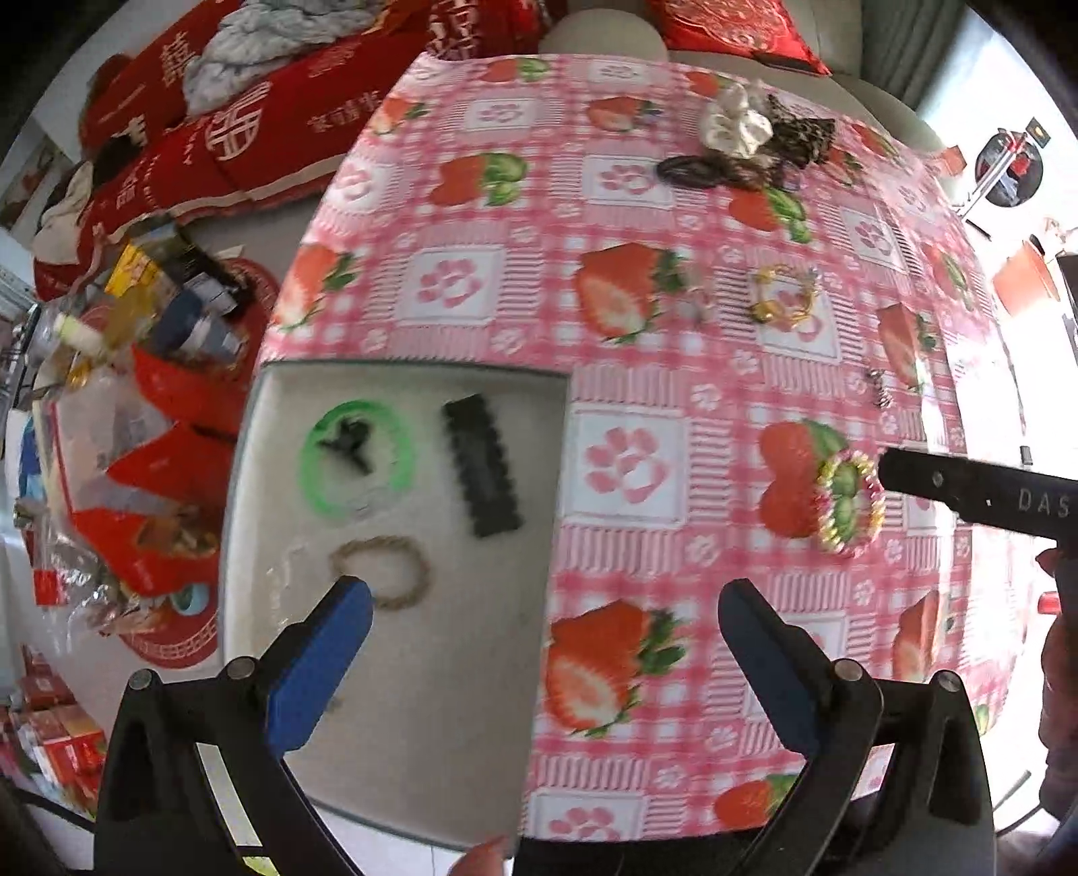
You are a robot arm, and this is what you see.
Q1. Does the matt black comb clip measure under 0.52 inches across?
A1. Nope.

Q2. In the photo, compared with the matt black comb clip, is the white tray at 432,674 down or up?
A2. Down.

